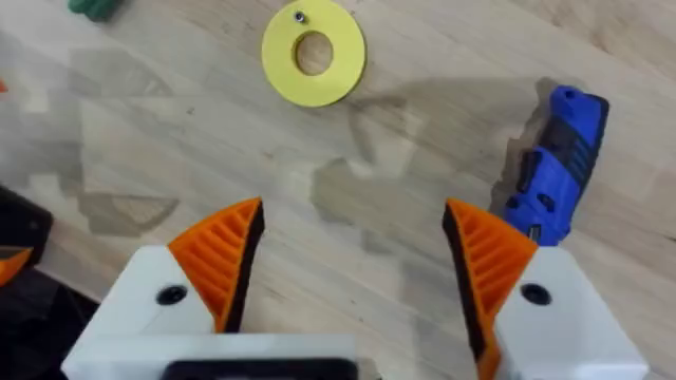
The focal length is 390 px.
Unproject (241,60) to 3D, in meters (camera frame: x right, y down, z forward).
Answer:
(-0.093, -0.114, 0.354)

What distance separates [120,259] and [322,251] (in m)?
0.221

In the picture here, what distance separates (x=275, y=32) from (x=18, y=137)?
0.968 ft

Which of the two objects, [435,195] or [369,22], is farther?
[435,195]

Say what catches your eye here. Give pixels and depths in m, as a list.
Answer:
- small screw (299, 16): 0.321 m

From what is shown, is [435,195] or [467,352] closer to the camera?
[435,195]

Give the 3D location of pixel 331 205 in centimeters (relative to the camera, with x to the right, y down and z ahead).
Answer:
(-1.1, 2.0, 37.5)

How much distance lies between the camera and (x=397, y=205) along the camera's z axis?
14.47 inches

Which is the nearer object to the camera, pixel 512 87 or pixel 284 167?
pixel 512 87

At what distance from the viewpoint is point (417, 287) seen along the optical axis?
38.4cm

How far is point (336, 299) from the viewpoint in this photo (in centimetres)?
39.7

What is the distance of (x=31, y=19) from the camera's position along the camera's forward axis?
367 mm

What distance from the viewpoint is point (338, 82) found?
334mm

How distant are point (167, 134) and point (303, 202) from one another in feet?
0.489

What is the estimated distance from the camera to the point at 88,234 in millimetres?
413

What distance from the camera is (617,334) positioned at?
8.8 cm

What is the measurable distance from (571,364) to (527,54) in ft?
0.998

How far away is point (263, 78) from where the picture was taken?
0.356 meters
